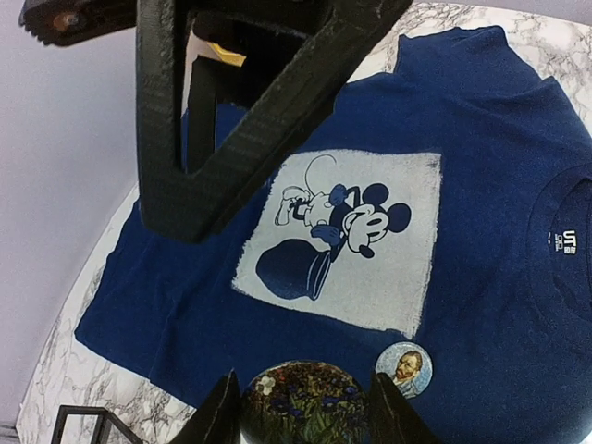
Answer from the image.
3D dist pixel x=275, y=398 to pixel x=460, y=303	18 cm
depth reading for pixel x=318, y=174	33 cm
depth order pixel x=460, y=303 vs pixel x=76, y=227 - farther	pixel x=76, y=227
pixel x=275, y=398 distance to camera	9 cm
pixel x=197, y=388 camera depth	26 cm
